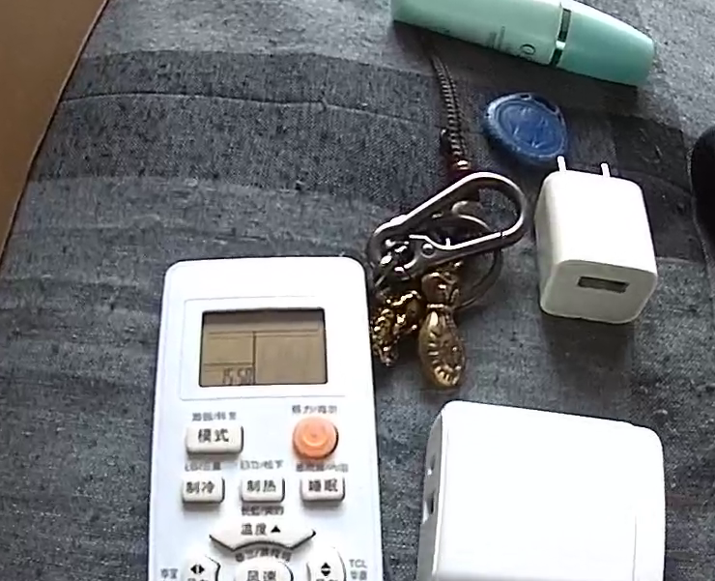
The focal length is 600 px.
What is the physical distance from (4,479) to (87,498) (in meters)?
0.023

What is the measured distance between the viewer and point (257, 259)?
0.449ft

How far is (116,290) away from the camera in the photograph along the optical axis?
14.0cm

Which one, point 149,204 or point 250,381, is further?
point 149,204

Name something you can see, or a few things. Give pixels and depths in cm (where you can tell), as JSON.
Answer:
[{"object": "large white charger", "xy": [545, 523], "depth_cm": 10.3}, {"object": "blue tag", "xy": [526, 124], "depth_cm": 16.9}, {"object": "small white plug adapter", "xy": [595, 252], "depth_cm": 13.2}, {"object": "mint-green tube", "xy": [521, 27], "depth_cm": 17.4}, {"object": "keyring", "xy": [439, 262]}, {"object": "white remote control", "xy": [270, 552], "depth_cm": 10.3}]

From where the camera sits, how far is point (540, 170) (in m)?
0.164

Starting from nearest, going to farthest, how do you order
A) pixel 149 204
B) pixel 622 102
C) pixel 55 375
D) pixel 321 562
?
pixel 321 562 → pixel 55 375 → pixel 149 204 → pixel 622 102

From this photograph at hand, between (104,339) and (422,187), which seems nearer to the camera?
(104,339)

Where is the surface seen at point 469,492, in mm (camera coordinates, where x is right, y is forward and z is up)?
(22, 107, -37)

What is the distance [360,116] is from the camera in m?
0.167

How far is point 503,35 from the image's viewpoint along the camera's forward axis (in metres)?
0.177

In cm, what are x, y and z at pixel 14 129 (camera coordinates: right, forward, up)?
(-9.1, 14.2, 5.1)

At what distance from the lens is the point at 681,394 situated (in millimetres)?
136

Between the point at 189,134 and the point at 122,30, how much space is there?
0.207 ft

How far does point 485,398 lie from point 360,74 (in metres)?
0.103

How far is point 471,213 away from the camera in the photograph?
0.155 metres

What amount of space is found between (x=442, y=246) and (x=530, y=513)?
0.069 meters

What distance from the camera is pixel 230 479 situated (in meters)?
0.110
